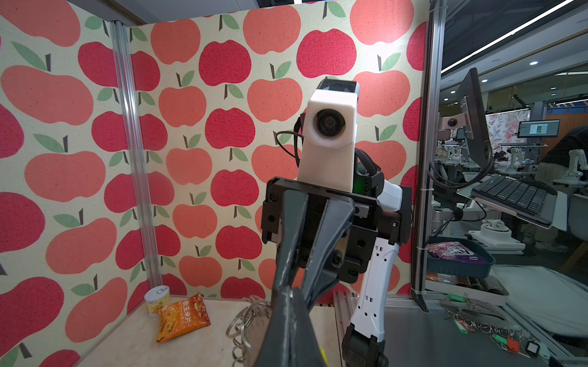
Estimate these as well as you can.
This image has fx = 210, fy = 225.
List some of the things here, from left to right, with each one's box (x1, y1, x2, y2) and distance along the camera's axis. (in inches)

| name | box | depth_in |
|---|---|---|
| orange snack bag | [156, 292, 211, 343] | 25.6 |
| blue plastic bin | [427, 236, 496, 278] | 29.2 |
| purple snack bag | [428, 241, 488, 265] | 29.4 |
| black computer monitor | [456, 68, 490, 169] | 20.4 |
| black keyboard | [472, 176, 555, 223] | 20.9 |

